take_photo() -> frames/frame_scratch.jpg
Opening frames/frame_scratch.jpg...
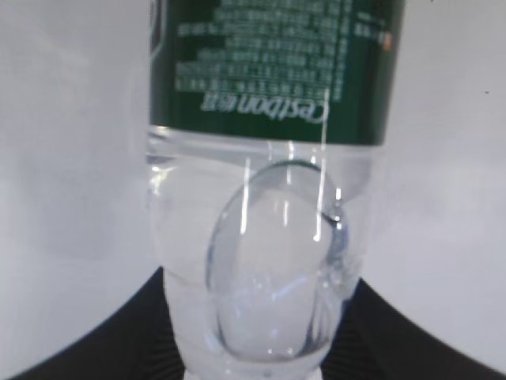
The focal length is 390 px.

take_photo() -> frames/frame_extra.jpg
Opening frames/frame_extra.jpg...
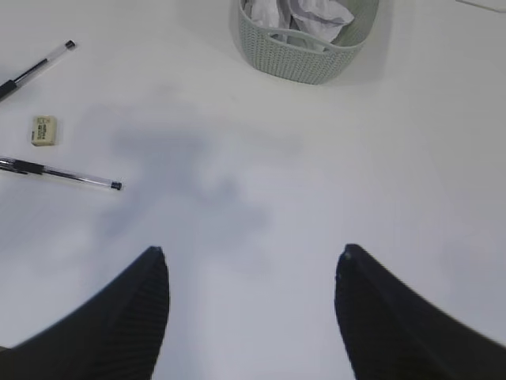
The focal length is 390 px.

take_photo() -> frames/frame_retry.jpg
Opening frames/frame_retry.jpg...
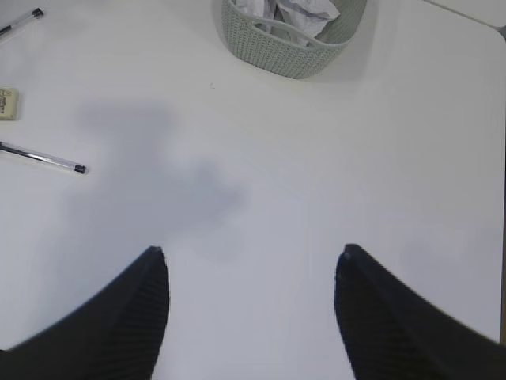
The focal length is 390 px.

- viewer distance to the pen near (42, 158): 39.3 centimeters.
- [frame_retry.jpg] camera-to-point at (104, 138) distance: 41.5 centimeters.
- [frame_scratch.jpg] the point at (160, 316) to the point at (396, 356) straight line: 4.5 centimeters.
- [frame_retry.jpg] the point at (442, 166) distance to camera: 48.5 centimeters.
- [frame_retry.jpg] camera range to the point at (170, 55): 46.0 centimeters.
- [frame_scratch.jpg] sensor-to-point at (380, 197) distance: 18.3 centimeters.
